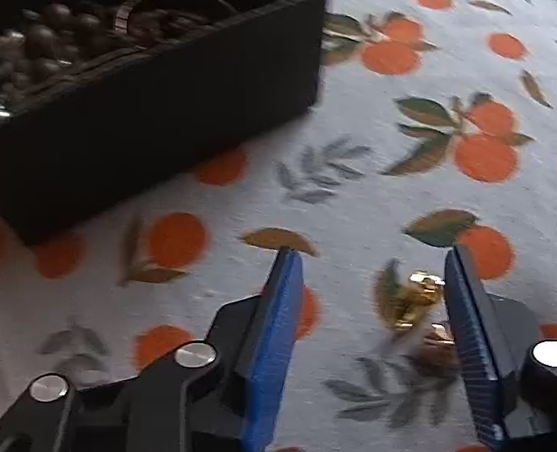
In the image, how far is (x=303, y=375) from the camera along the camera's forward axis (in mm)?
143

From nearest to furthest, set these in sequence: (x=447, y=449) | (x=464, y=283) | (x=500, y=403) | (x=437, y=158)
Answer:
(x=500, y=403), (x=464, y=283), (x=447, y=449), (x=437, y=158)

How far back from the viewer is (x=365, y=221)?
0.554 feet

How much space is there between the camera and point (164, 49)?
0.131 m

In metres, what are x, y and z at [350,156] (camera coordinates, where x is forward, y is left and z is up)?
(0.182, -0.027, 0.026)

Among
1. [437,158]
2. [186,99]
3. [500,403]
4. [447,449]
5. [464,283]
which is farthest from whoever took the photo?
[437,158]

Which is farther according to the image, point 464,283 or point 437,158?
point 437,158

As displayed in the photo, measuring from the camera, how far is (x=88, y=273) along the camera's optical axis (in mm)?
160

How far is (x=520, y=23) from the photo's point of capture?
225 millimetres

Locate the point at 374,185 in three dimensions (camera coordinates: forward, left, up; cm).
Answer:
(17.6, -3.4, 1.4)

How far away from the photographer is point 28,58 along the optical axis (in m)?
0.181

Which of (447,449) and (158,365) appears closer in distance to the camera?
(158,365)

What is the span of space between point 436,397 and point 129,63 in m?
0.129

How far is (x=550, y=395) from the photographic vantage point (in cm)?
6.9

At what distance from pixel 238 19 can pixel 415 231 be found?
0.296 feet

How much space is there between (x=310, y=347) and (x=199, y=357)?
0.070 meters

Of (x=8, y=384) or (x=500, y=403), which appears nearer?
(x=500, y=403)

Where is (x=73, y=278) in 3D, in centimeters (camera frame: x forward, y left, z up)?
(15.9, 6.9, -2.0)

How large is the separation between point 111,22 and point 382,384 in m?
0.180

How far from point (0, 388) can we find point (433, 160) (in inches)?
6.87

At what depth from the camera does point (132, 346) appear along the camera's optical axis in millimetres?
148

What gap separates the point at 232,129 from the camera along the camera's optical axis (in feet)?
0.575

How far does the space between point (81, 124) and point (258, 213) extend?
0.066m
